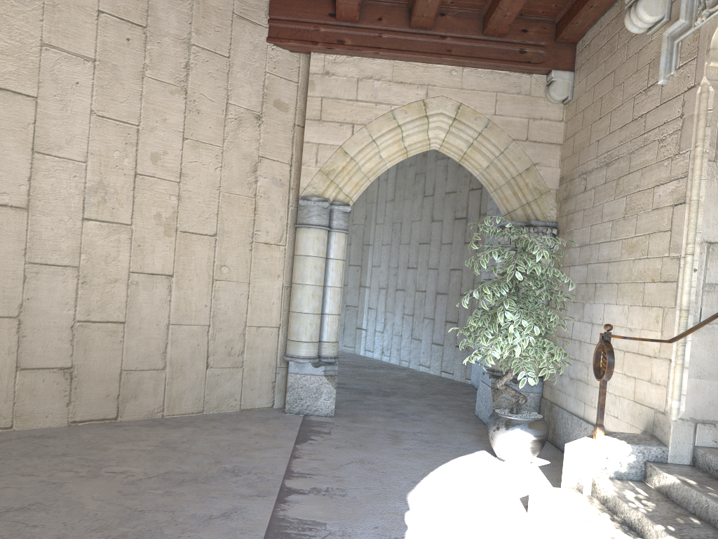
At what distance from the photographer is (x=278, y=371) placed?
5.21 metres

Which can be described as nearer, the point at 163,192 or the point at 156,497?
the point at 156,497

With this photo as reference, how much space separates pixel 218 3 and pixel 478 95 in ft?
7.03

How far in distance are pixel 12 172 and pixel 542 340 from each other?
3358 millimetres

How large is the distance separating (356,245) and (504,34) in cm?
560

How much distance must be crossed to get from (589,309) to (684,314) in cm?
115

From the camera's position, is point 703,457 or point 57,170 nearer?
point 703,457

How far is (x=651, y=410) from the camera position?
3.36 m

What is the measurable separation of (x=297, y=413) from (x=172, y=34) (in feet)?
9.76

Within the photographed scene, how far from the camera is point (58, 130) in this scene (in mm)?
3903

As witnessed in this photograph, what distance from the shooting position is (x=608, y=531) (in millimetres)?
2646

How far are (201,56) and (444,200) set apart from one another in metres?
4.52

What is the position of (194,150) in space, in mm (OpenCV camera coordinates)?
(-1204, -1082, 4548)

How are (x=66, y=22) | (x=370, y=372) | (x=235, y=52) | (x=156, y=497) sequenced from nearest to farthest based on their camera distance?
(x=156, y=497) → (x=66, y=22) → (x=235, y=52) → (x=370, y=372)

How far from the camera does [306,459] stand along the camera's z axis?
3.76m

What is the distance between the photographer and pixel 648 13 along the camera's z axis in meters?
3.50

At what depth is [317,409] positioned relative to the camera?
5.03 meters

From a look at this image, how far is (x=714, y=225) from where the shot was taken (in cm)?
313

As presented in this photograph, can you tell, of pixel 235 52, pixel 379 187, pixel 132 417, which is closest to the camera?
pixel 132 417

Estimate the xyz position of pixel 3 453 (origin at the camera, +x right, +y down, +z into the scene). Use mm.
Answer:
(-1935, 841, 3384)

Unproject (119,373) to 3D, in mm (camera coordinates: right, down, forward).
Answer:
(-1649, 518, 4277)

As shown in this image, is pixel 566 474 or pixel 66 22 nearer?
pixel 566 474

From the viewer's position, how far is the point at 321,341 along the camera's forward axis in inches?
204
